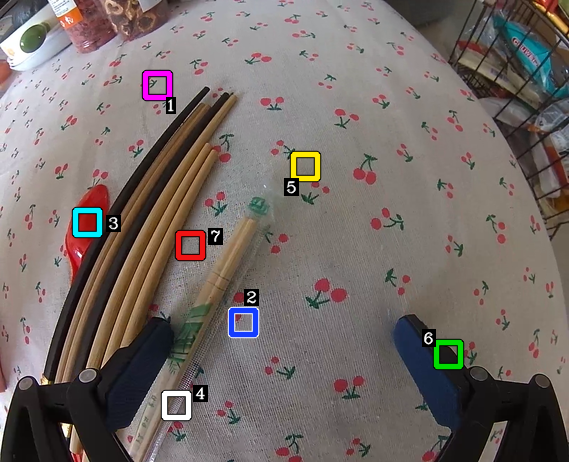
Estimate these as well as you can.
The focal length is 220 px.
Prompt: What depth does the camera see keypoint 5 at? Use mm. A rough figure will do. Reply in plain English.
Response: I'd estimate 127 mm.

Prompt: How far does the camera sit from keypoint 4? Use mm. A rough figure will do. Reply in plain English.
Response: The camera is 97 mm from keypoint 4.

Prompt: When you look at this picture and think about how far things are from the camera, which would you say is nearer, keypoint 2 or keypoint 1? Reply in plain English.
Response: Keypoint 2, by the look of it.

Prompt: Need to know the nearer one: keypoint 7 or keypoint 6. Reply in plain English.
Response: Keypoint 6 is in front.

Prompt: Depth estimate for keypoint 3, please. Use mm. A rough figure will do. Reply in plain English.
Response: 114 mm from the camera.

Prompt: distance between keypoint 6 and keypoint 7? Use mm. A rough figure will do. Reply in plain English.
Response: Somewhere around 117 mm.

